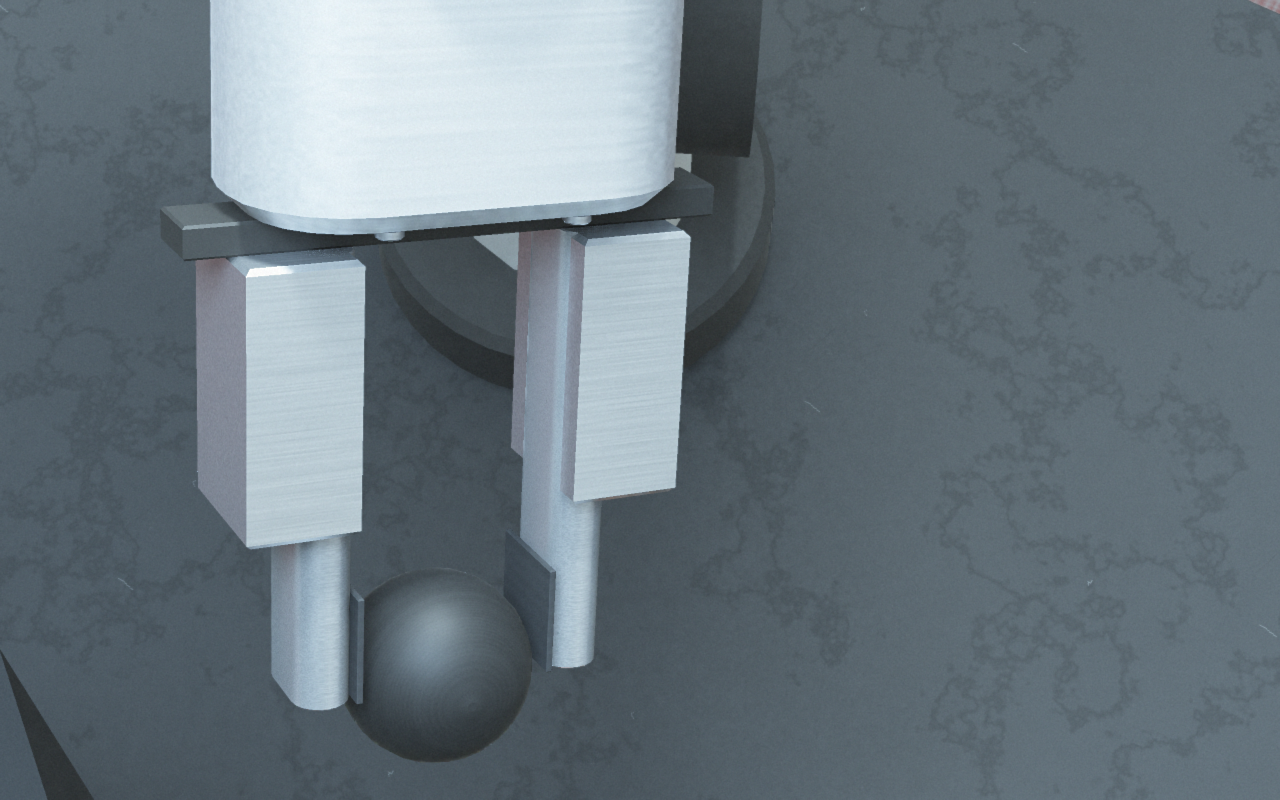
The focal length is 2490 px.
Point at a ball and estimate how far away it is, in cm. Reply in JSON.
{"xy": [440, 665], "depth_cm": 44.4}
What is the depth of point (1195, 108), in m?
0.942
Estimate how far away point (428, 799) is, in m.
0.820
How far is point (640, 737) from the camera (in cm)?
83.0
